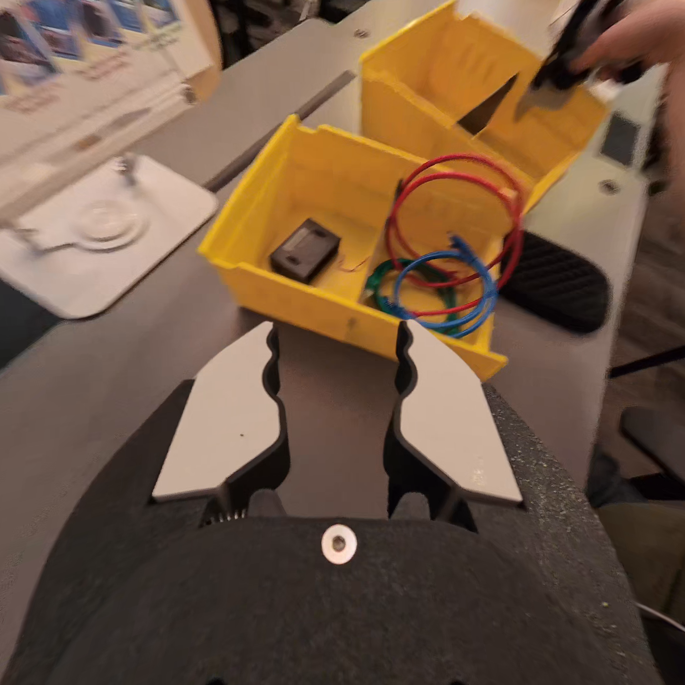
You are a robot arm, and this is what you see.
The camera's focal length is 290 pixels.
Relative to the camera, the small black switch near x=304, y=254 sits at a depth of 35.1 centimeters.
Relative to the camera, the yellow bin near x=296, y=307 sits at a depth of 28.8 centimeters.
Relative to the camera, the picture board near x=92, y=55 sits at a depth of 21.3 centimeters.
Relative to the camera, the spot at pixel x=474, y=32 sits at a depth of 43.8 centimeters.
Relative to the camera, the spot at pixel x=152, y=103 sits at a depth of 24.6 centimeters.
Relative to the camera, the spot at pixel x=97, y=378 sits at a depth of 29.0 centimeters.
